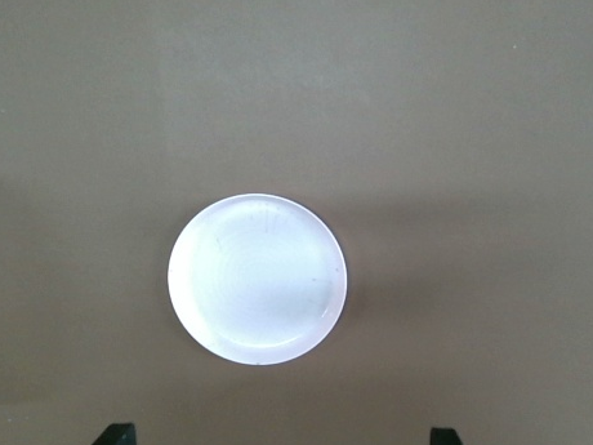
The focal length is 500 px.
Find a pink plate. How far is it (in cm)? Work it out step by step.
Location: (259, 279)
Endpoints: (168, 279), (347, 279)
Size in the image = 347 − 168 = 179 px
True size ≈ 18.6 cm
Depth = focal length × true size / size in the image = 500 × 18.6 / 179 = 52.0 cm
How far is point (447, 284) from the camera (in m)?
0.54
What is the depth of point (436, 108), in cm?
49.4
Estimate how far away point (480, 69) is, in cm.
48.6
